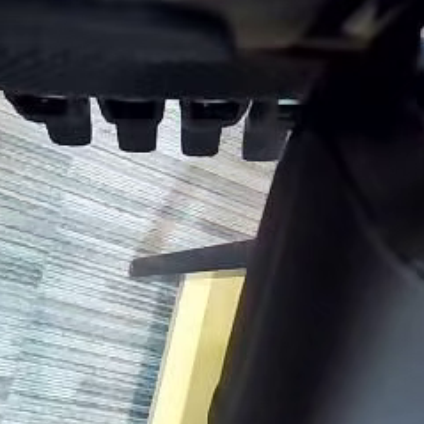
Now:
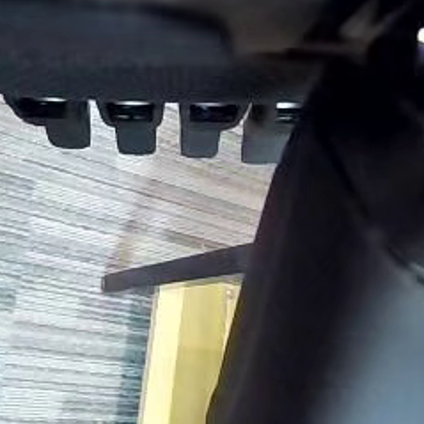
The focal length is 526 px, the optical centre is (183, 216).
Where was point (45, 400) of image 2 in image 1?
[61, 379]
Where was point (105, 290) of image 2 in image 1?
[133, 274]
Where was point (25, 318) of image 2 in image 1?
[50, 294]
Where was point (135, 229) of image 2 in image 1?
[170, 216]
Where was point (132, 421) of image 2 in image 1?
[145, 411]
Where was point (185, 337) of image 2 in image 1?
[207, 331]
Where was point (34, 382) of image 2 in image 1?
[52, 359]
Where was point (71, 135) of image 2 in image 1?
on the gripper
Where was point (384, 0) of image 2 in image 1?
on the gripper
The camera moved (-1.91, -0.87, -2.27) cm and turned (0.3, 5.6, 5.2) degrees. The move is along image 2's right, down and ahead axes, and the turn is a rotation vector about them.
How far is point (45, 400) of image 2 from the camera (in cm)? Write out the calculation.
Same point in image 1: (61, 379)
Lens distortion: small
Corrected for the turn = (61, 379) rotated by (-0.3, -5.6, -5.2) degrees = (21, 399)
Parallax in x = 21 - 45 = -24 px
Pixels from centre = 21 - 183 = -162 px
Depth = (focal length * move right - pixels from centre * move ahead) / parallax = (526 * (-1.91) - (-162) * (-2.27)) / (-24) = (-1004.66 - 367.74) / (-24) = -1372.4 / (-24) = 57.2 cm
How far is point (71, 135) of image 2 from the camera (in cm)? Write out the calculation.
Same point in image 1: it moves with the camera, so can't triangulate
Depth by eye ~ 11.5 cm
